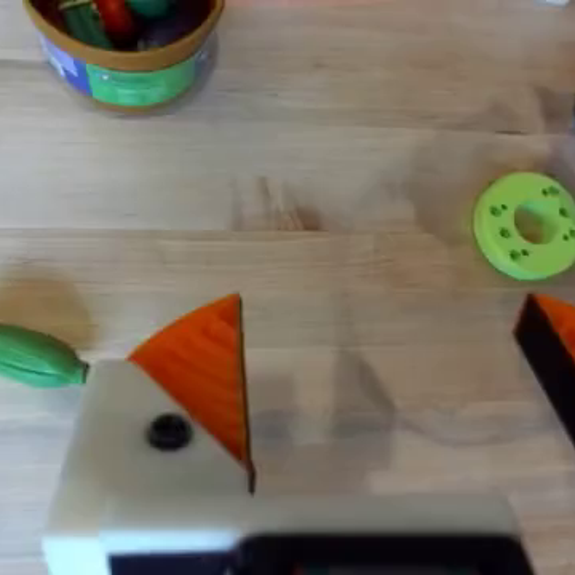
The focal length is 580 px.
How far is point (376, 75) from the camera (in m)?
0.500
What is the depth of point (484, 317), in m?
0.467
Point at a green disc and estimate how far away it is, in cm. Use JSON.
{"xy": [527, 218], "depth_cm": 48.5}
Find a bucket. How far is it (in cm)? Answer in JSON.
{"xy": [133, 82], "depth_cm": 40.1}
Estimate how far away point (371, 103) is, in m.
0.494
